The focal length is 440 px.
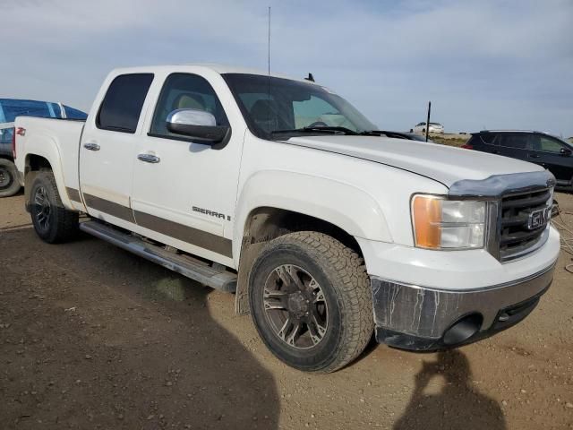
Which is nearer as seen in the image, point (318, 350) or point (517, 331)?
point (318, 350)

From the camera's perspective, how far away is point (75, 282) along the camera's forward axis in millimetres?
4117

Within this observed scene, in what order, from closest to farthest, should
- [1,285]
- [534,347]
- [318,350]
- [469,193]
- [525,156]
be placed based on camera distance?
1. [469,193]
2. [318,350]
3. [534,347]
4. [1,285]
5. [525,156]

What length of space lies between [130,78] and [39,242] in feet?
8.33

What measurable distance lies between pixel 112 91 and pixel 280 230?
7.75 feet

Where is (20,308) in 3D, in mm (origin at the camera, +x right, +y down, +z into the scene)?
(-2107, 740, 3514)

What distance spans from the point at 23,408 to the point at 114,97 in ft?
9.28

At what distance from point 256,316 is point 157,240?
125 cm

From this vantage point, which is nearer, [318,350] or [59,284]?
[318,350]

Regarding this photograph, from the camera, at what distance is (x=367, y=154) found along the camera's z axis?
261cm

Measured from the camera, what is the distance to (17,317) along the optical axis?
11.0 feet

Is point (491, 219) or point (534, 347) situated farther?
point (534, 347)

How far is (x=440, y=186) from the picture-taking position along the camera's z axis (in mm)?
2184

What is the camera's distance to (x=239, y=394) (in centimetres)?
257

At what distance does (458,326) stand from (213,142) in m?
1.94

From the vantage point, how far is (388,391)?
105 inches

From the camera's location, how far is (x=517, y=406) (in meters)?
2.55

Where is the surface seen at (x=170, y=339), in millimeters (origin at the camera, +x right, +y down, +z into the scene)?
(-824, 882, 3158)

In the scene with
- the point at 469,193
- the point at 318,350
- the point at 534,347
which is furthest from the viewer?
the point at 534,347

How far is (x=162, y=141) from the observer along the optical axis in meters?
3.45

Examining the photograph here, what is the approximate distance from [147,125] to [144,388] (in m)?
2.07

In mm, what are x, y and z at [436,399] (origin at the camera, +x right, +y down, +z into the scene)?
(880, 1080, 2607)

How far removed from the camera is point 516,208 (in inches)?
96.8
